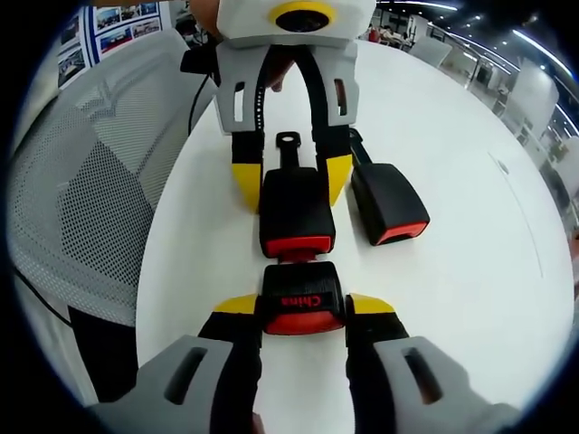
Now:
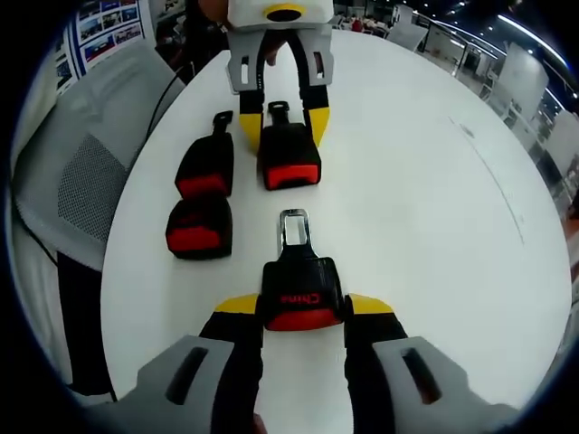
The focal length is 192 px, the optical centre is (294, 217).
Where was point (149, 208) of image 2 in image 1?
[203, 248]
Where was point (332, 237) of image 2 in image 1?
[427, 292]
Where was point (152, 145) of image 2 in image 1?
[191, 154]
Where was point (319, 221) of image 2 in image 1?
[417, 277]
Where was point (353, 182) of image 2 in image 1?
[437, 231]
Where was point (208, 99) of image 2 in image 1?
hidden
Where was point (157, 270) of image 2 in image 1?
hidden
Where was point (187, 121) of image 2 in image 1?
hidden
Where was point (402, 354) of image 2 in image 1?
on the gripper
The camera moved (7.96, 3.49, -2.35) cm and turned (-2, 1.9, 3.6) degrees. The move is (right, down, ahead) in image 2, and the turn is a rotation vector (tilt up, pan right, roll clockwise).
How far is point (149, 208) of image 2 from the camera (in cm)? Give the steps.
Match in image 1: (203, 248)
Lens distortion: too large to triangulate
Depth by eye ≈ 16.6 cm
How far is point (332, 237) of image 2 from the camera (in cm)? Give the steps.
Match in image 1: (427, 292)
Lens distortion: too large to triangulate
Depth by eye ≈ 15.2 cm
